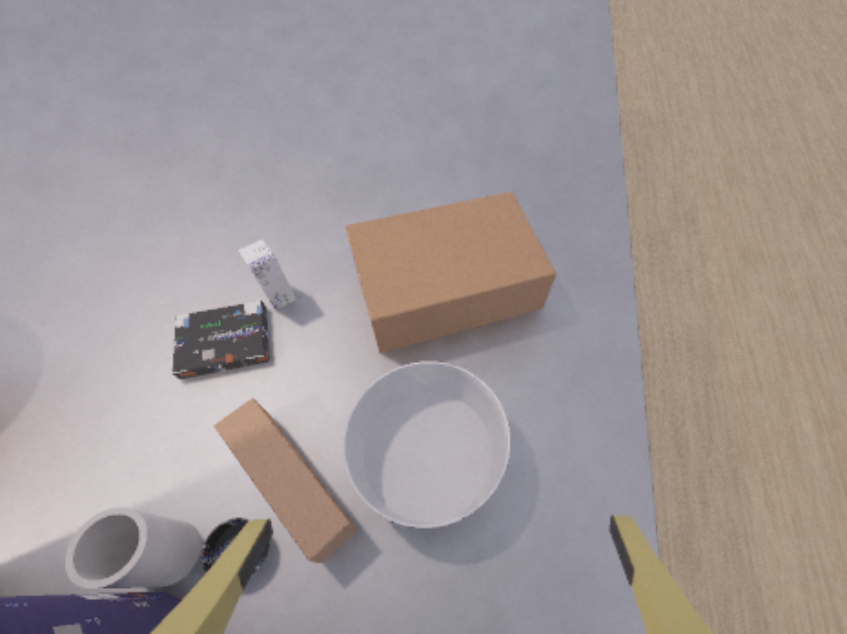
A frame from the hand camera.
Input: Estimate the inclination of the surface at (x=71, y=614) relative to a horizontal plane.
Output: 90 degrees
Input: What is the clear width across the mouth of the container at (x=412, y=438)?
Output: 9.5 cm
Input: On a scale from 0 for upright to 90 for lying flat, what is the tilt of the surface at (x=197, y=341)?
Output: 90 degrees
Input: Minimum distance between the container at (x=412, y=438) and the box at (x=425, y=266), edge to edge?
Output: 3.3 cm
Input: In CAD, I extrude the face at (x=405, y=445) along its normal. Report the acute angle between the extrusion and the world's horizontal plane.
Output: 90 degrees
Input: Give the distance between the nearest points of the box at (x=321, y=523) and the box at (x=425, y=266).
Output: 8.3 cm
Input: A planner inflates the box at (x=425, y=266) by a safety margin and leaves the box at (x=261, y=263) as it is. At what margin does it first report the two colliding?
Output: 5.0 cm
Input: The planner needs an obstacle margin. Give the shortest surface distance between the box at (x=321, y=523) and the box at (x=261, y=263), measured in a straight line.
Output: 8.3 cm
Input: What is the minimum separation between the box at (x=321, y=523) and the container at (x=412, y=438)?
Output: 1.3 cm
